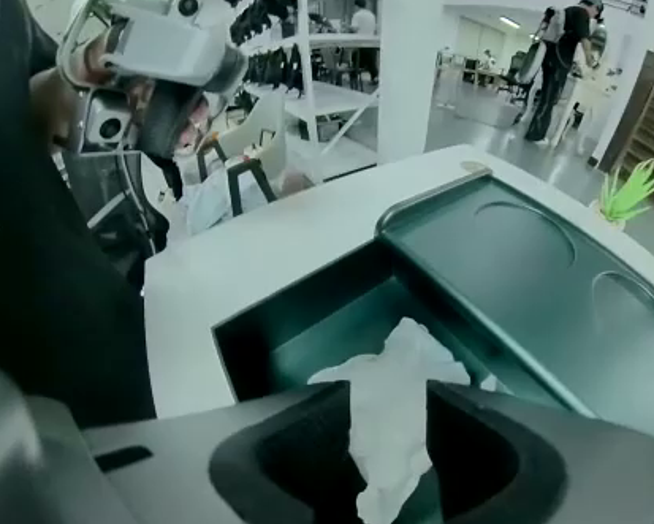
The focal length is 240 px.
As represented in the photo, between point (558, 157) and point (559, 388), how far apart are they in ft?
8.908

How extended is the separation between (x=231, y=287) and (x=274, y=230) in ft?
0.283

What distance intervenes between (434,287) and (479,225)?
68 millimetres

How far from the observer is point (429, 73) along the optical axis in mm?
1081

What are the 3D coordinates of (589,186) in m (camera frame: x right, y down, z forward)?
(2.101, -0.673, 1.171)

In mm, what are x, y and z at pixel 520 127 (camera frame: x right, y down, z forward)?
(2139, -1631, 1975)

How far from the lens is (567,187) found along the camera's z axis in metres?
1.184

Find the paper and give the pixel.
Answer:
[391,420]

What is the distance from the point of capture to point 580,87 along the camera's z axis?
46.58 inches

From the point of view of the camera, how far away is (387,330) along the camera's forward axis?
0.190 meters

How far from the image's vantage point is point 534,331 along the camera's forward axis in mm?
86

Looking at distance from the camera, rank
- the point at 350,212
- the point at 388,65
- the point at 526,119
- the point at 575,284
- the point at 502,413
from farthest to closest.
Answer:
the point at 526,119 → the point at 388,65 → the point at 350,212 → the point at 575,284 → the point at 502,413

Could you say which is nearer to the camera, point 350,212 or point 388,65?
point 350,212

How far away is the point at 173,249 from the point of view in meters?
0.298

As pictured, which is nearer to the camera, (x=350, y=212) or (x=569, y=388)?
(x=569, y=388)

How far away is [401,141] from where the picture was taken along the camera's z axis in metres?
1.365

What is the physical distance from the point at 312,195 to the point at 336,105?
48.21 inches

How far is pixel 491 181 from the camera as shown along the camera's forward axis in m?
0.180
